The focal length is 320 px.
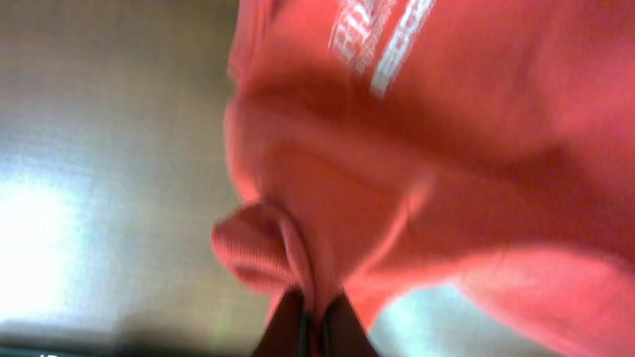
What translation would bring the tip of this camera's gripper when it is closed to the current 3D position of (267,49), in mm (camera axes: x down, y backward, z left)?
(-124, -128, 35)

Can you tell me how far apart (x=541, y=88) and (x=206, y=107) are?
25.1cm

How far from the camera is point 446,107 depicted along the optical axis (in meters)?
0.231

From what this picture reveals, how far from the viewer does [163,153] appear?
0.262 m

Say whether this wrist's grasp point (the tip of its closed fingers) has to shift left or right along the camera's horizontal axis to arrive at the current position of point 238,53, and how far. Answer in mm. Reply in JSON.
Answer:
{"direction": "left", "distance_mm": 58}

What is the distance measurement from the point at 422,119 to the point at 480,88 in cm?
4.8

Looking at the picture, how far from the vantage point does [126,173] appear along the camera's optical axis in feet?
0.863

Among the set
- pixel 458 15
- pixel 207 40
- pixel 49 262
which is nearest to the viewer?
pixel 458 15

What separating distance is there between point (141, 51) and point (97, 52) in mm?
31

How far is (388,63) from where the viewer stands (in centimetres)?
22.4

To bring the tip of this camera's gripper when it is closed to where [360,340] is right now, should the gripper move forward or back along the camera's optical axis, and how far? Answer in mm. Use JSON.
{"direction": "back", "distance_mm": 35}

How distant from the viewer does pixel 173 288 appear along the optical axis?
299mm

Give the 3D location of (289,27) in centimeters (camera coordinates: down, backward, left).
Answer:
(-10.4, -21.9, 2.0)

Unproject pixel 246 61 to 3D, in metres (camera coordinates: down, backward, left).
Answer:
(-0.085, -0.231, 0.052)

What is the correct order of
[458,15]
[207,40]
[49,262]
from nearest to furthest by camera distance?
1. [458,15]
2. [207,40]
3. [49,262]

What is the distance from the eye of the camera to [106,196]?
10.53 inches

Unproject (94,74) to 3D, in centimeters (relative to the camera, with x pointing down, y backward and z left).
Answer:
(-7.8, -23.9, 16.8)

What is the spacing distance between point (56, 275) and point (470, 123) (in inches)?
14.57

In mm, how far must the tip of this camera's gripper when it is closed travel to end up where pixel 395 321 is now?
280

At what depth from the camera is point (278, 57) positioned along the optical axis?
0.223 m

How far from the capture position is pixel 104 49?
0.235m

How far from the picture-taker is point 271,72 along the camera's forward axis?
8.83 inches

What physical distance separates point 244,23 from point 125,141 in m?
0.132

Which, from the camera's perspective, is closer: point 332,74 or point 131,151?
point 332,74

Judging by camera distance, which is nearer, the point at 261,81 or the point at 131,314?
the point at 261,81

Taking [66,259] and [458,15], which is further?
[66,259]

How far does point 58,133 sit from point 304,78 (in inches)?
7.78
